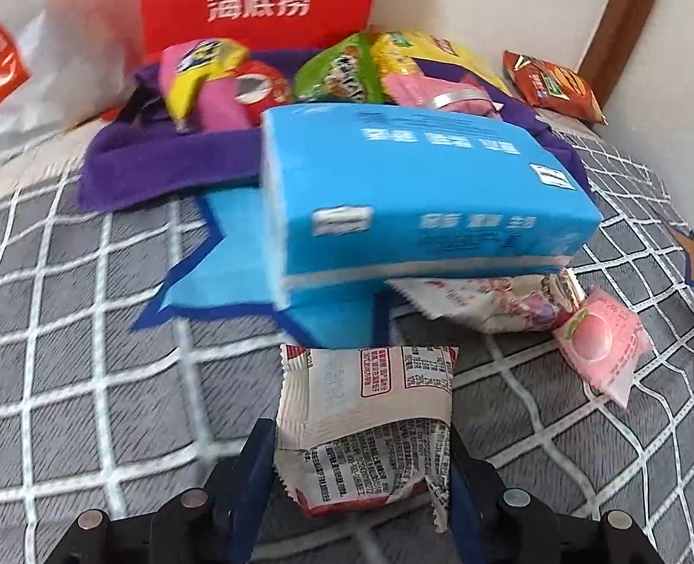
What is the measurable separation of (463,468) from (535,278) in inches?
4.14

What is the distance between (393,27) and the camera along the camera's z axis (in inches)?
15.71

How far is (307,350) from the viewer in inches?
4.41

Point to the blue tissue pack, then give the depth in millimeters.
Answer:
(420, 202), 124 millimeters

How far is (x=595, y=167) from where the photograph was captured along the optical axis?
0.321m

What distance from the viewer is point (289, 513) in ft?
0.324

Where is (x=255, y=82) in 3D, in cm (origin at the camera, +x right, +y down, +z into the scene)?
(-5.5, -12.4, 19.5)

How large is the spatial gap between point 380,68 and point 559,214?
22.4 cm

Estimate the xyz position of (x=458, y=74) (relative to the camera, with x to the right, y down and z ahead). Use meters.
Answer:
(0.121, -0.237, 0.348)

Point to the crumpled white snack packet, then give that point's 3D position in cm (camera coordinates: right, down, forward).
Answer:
[364,422], at (0.5, 3.9, 9.6)

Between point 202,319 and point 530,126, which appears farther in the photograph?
point 530,126

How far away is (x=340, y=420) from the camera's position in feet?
0.321

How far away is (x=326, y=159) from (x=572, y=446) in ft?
0.499

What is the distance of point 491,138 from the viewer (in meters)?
0.161

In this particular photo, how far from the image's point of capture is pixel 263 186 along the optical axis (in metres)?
0.183

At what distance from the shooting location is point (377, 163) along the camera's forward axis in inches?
5.12

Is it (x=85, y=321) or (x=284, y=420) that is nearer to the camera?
(x=284, y=420)

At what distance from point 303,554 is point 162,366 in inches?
3.42

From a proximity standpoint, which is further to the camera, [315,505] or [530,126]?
[530,126]
